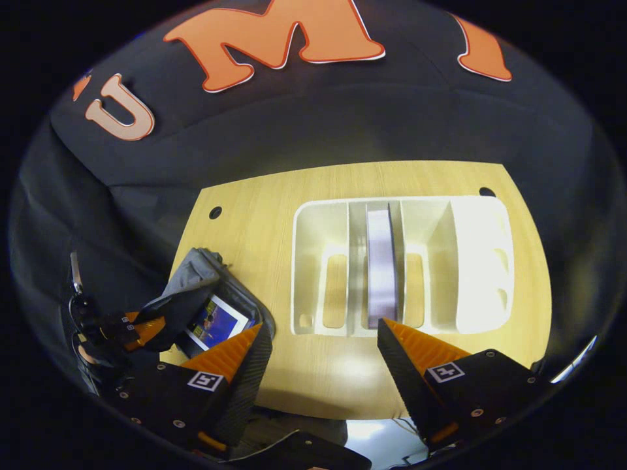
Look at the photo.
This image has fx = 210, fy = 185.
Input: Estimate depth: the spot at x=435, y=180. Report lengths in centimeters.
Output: 50.0 cm or so.
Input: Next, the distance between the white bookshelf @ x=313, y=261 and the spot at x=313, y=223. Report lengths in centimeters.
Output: Straight line: 8.9 cm.
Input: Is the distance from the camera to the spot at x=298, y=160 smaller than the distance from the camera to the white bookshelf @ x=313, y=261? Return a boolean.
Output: False
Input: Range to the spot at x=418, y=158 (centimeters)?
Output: It's roughly 53.3 cm from the lens.
